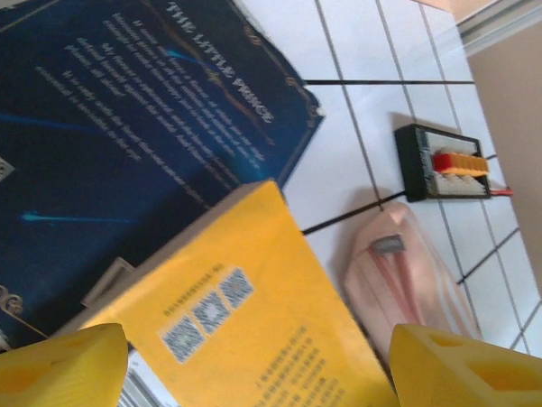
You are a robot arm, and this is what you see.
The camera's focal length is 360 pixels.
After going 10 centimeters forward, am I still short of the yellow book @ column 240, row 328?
No.

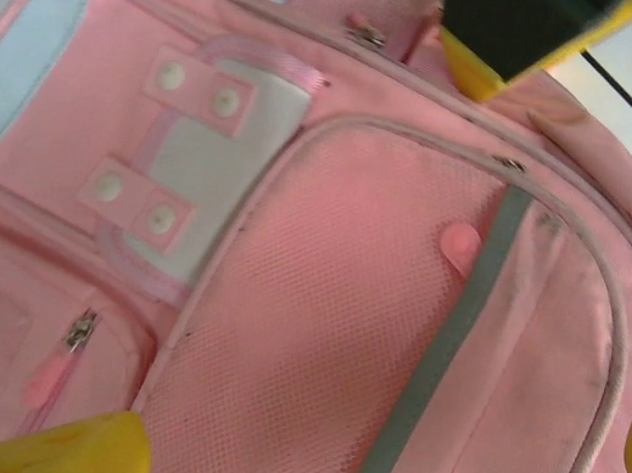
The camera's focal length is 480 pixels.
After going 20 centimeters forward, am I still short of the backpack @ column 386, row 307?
No.

